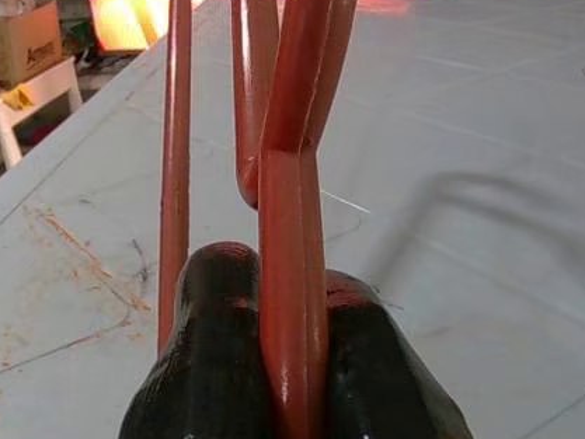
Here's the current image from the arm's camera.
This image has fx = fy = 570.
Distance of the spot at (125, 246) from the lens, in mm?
Approximately 247 millimeters.
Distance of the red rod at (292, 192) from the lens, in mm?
Approximately 75 millimeters.
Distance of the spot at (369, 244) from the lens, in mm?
Approximately 242 millimeters.
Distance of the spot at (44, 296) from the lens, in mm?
Approximately 215 millimeters.
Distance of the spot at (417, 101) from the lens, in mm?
Approximately 393 millimeters.
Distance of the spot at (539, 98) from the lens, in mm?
Approximately 394 millimeters.
